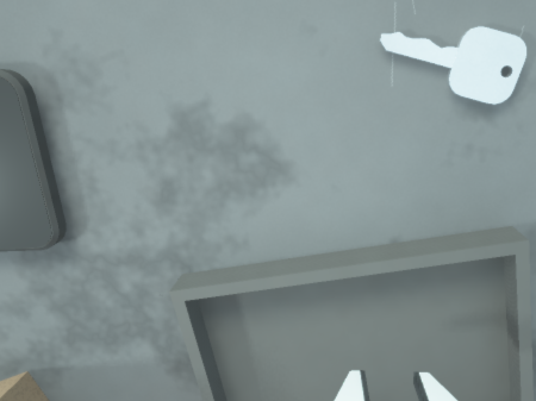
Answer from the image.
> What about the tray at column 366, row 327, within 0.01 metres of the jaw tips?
No.
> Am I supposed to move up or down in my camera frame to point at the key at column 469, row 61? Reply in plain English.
To point straight at the key at column 469, row 61, the robot's hand shifts in its camera picture up.
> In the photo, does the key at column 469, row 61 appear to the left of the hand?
No.
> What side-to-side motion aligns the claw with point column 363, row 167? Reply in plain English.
The left/right displacement of point column 363, row 167 relative to the tool tip is 0.009 metres left.
